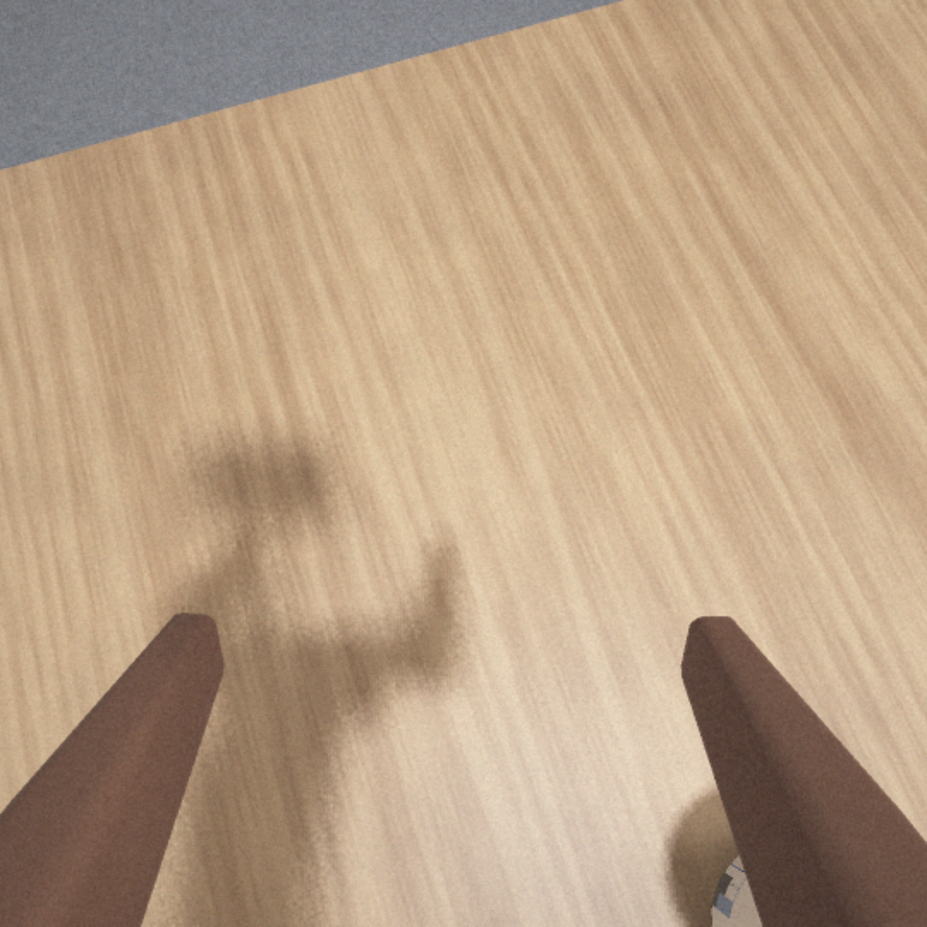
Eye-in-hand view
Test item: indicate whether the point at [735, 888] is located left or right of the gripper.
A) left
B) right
B
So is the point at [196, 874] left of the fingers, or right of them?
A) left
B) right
A
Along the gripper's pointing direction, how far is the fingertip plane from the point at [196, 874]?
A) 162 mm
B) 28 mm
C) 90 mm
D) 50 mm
C
